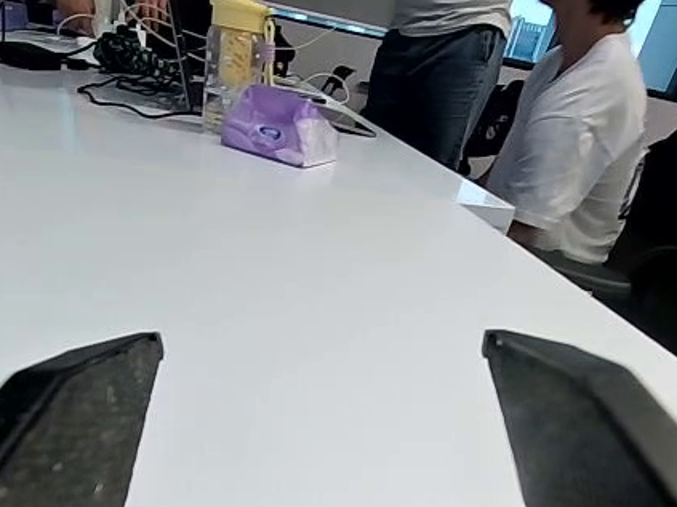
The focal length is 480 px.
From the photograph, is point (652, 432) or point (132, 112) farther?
point (132, 112)

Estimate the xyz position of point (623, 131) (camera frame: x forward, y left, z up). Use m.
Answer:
(0.874, -0.494, 0.208)

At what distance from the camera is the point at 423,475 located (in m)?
0.179

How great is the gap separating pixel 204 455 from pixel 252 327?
0.091 metres

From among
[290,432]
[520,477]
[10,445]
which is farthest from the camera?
[290,432]

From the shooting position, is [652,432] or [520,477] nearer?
[652,432]

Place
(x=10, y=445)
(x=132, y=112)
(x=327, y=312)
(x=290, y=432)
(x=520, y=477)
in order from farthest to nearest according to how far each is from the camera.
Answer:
(x=132, y=112) > (x=327, y=312) > (x=290, y=432) > (x=520, y=477) > (x=10, y=445)

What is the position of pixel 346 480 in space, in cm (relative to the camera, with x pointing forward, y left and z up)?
(16.9, -0.3, -8.3)

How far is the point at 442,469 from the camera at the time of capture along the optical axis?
0.602 feet

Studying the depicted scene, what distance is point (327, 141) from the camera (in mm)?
636

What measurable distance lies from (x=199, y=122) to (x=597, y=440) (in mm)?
736

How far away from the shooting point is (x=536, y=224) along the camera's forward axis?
2.840 feet

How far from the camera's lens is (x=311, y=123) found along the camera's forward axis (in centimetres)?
59.1

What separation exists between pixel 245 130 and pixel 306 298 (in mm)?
379

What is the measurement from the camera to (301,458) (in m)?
0.175

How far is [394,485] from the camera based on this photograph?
0.172 metres

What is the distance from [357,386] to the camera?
0.731ft

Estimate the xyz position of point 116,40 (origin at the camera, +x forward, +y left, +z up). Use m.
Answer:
(0.945, 0.404, 0.382)

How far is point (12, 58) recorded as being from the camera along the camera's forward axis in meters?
0.852

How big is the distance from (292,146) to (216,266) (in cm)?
31.9

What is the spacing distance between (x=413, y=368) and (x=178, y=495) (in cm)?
13.2

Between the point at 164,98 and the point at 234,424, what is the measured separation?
755 millimetres

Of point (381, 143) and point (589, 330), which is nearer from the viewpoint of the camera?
point (589, 330)
